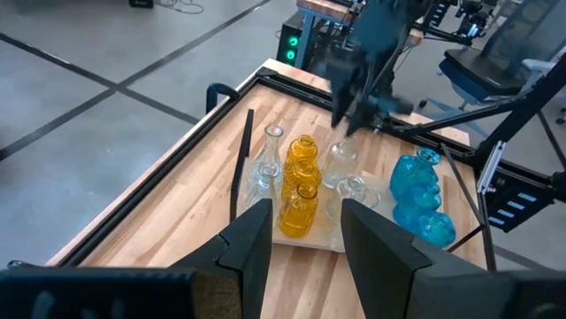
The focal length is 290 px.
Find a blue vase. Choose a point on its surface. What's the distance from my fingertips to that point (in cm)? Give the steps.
Where the fingertips would meet: pixel (311, 211), depth ≈ 11.0 cm
Blue vase: pixel (413, 171), depth ≈ 59.2 cm
Forward = object depth - fingertip depth = 59.2 - 11.0 = 48.2 cm
Right of the fingertips ≈ 25.7 cm
Down from the fingertips ≈ 0.1 cm
Straight-line distance = sqrt(forward^2 + right^2 + down^2) = sqrt(48.2^2 + 25.7^2 + 0.1^2) = 54.6 cm
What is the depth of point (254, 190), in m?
0.497
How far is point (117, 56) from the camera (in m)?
2.420
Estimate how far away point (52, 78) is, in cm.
206.6
